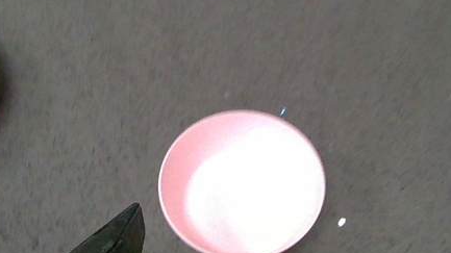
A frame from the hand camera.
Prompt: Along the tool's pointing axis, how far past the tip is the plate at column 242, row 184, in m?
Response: The axial distance from the jaws to the plate at column 242, row 184 is 0.200 m.

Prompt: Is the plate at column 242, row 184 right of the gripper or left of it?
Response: The plate at column 242, row 184 lies to the gripper's left.

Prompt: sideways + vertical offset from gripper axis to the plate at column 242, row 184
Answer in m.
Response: The alignment correction needed for the plate at column 242, row 184 in the end effector's frame is 0.033 m to the left and 0.151 m down.

